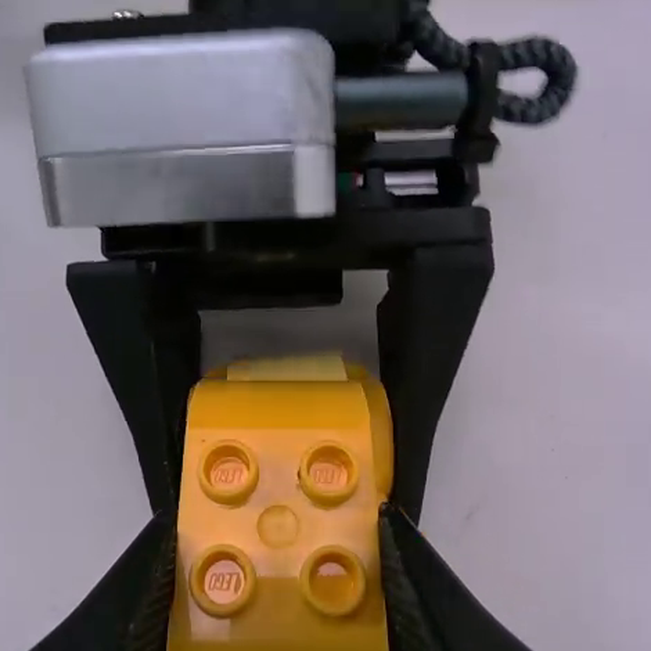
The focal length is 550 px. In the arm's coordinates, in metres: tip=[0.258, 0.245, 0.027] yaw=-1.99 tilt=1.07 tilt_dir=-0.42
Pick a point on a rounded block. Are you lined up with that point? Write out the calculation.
Rounded block: pixel (281, 524)
Spot straight below the gripper: (277, 538)
Gap right in the picture ≈ 0.000 m
Gap up in the picture ≈ -0.001 m
Picture right, in the arm's axes = (cos(yaw), sin(yaw)) = (cos(-1.99), sin(-1.99)) = (-0.407, -0.913)
Picture up, in the arm's axes = (-sin(yaw), cos(yaw)) = (0.913, -0.407)
Move = gap right × picture right + gap up × picture up = 0.000 × (-0.407, -0.913) + (-0.001) × (0.913, -0.407) = (-0.001, 0.000) m
Goal = tip + move = (0.258, 0.245) + (-0.001, 0.000) = (0.257, 0.245) m
Length of the move = √((-0.001)² + 0.000²) = 0.001 m
Lined up (within 0.02 m)? 0.001 < 0.02, so yes
